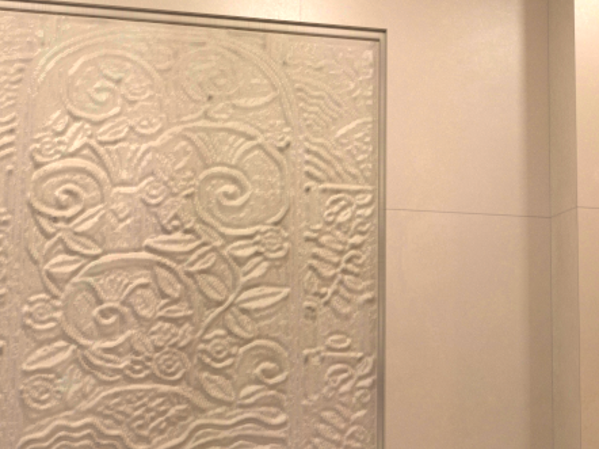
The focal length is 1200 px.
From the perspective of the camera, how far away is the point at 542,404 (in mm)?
2894

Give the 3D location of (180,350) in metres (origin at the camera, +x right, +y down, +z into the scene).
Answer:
(-0.27, 0.29, 2.76)

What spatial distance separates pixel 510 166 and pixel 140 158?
2.97 feet

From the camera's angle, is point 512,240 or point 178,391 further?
point 512,240

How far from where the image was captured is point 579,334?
9.13 ft

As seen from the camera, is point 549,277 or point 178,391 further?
point 549,277

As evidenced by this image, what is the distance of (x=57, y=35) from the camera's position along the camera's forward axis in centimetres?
282

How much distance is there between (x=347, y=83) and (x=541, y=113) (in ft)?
1.63

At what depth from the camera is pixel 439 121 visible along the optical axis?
2.96 m

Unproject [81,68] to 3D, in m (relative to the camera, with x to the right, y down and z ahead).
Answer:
(-0.51, -0.36, 2.82)

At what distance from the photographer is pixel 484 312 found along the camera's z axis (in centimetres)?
290

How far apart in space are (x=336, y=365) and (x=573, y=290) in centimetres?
59

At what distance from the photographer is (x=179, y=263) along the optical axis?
9.18 ft

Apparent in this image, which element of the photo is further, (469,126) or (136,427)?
(469,126)

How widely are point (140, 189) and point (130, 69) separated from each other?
0.28m

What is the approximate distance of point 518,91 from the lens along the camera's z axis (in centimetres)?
301

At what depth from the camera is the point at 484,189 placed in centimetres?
295

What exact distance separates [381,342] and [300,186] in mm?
420

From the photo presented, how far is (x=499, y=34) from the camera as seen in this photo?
3.03 meters

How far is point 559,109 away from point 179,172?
94cm

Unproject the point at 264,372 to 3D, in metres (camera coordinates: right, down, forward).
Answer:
(-0.08, 0.34, 2.79)
